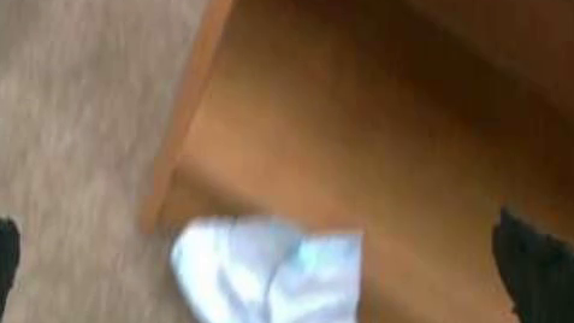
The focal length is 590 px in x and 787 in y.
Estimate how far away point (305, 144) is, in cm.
43.8
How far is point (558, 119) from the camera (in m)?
0.59
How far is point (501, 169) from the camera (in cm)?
51.8
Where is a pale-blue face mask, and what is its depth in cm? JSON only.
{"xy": [271, 294], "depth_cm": 41.0}
